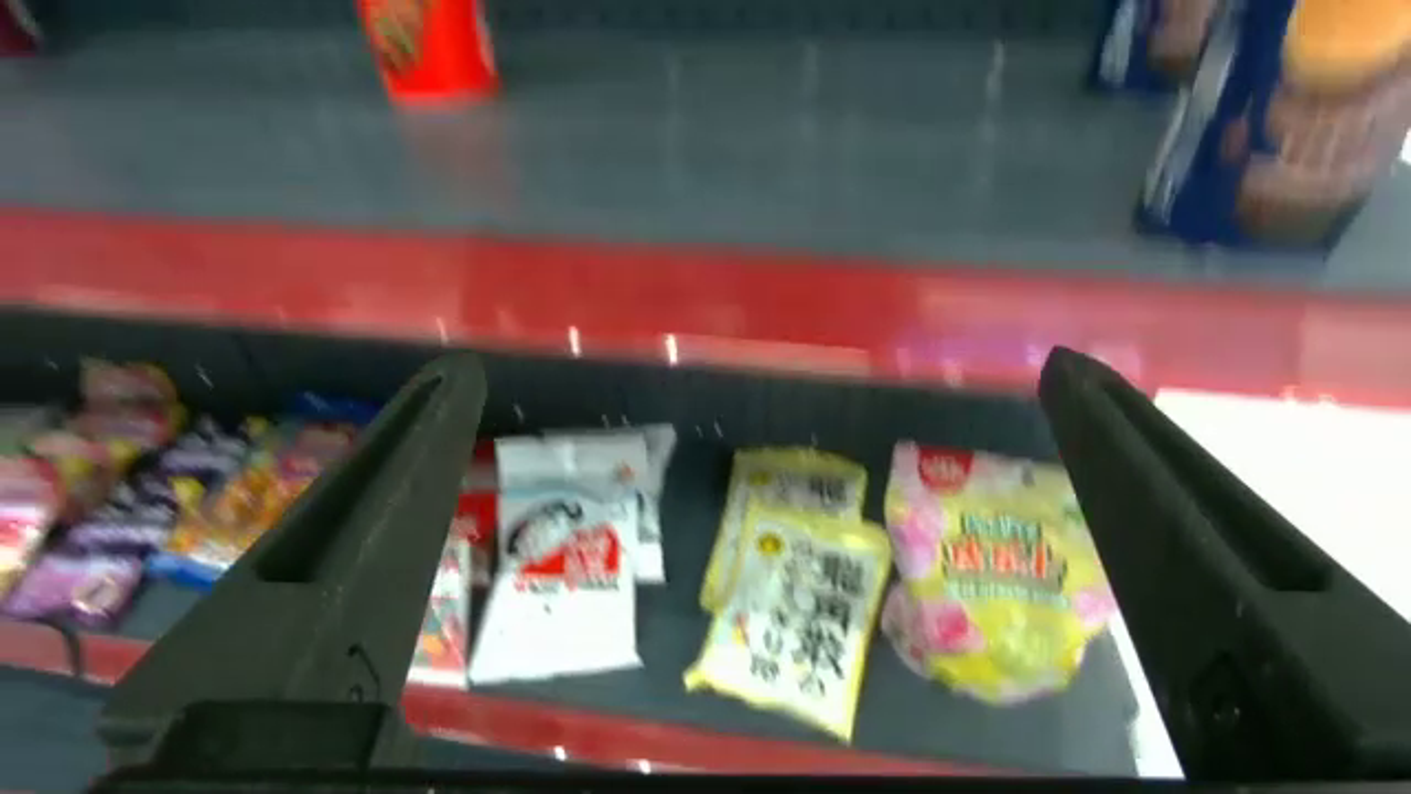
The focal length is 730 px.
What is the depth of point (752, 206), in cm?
30.3
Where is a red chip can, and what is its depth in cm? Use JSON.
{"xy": [428, 34], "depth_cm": 38.3}
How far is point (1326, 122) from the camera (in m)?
0.226
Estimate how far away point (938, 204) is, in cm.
30.2
